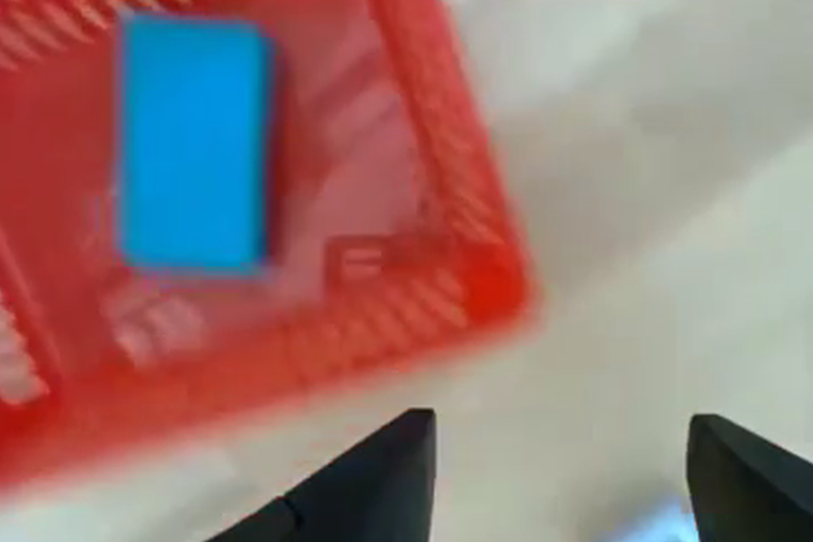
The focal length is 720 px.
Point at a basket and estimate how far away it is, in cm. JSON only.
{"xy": [5, 362], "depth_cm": 18.8}
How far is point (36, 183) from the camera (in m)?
0.195
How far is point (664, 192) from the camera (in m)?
0.204
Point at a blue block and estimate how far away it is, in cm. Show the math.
Pixel: (194, 60)
Edges: (190, 271), (197, 20)
Apparent span = √((197 - 190)² + (271 - 20)²) = 251 px
Physical span ≈ 6.2 cm
Depth = focal length · physical span / apparent span = 720 · 6.2 / 251 = 17.8 cm
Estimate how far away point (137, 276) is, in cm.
20.1
